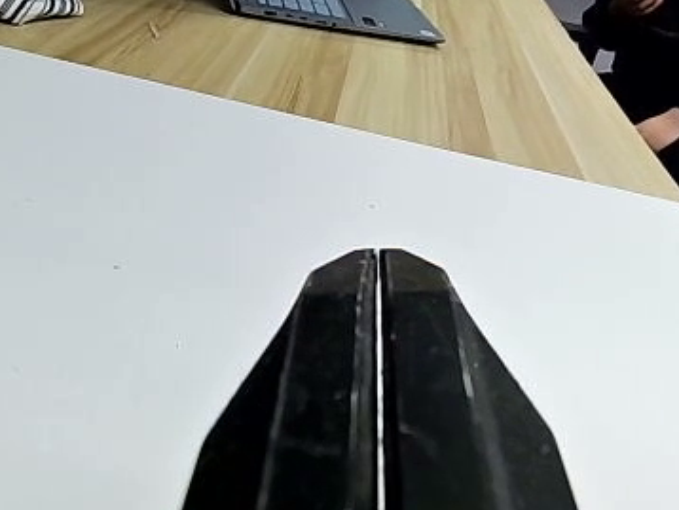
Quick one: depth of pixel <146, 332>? Approximately 25 centimeters.
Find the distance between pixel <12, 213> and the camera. It's roughly 29 centimeters from the lens.
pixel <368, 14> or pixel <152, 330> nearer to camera That's pixel <152, 330>.
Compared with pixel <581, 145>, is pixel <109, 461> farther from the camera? No.
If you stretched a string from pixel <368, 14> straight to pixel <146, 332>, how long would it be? Close to 56 centimeters.
